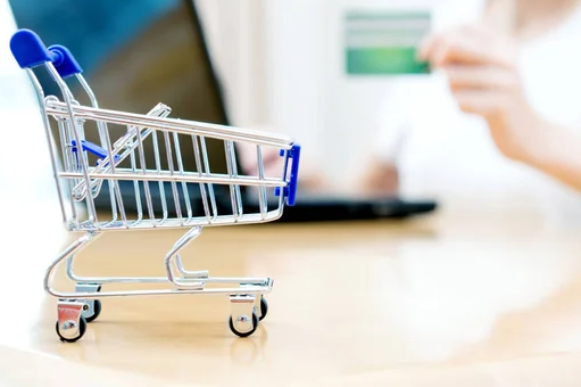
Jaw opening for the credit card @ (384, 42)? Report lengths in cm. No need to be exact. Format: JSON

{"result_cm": 7}

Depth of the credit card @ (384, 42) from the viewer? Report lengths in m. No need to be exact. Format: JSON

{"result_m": 0.94}

